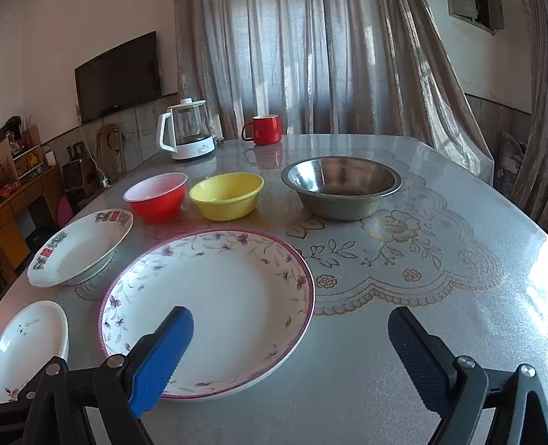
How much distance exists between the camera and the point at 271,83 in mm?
1639

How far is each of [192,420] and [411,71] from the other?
1942 mm

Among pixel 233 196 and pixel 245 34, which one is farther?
pixel 245 34

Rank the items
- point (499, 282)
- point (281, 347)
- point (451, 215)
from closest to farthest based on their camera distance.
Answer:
point (281, 347)
point (499, 282)
point (451, 215)

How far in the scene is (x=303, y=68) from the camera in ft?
5.14

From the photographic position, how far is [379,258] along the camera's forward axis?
0.26 meters

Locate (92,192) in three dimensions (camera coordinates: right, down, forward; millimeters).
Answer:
(-1679, -298, 1898)

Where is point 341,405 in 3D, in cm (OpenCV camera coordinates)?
(4.4, 12.3, 13.4)

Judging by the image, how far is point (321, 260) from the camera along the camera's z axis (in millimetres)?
271

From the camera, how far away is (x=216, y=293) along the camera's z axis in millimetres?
237

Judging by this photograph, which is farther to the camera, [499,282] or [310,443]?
[499,282]

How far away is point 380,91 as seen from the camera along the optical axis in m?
1.49

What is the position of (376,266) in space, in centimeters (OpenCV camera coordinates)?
(10.9, 4.7, 25.3)

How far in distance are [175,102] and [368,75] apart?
148.1cm

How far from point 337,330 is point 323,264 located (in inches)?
3.38

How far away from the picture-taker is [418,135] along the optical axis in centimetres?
146.9

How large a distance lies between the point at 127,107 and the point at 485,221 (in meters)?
2.40

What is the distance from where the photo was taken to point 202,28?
1.42 meters

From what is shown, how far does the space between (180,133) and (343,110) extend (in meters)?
1.41

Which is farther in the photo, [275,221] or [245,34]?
[245,34]

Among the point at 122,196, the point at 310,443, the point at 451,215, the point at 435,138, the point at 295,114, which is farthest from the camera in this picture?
the point at 295,114

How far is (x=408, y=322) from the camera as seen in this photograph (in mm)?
82

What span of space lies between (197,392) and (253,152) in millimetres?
629
